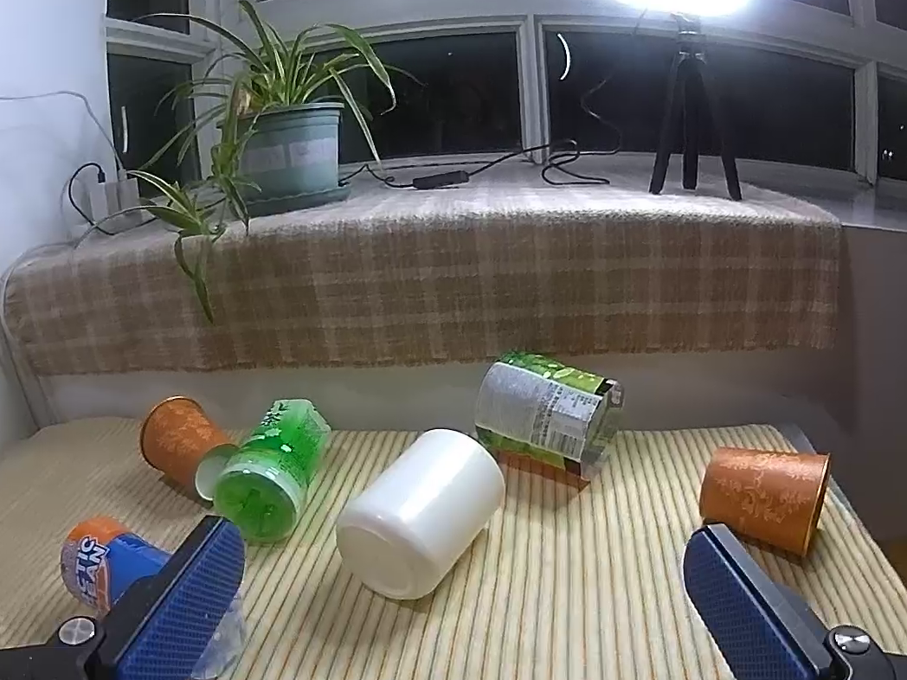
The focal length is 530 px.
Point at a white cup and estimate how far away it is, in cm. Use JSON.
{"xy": [409, 527], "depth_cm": 27.9}
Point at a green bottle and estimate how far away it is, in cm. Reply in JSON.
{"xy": [260, 491], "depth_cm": 33.3}
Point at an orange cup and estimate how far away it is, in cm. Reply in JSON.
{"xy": [769, 496], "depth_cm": 28.7}
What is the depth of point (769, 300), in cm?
42.5
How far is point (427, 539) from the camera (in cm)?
28.1
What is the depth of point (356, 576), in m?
0.324
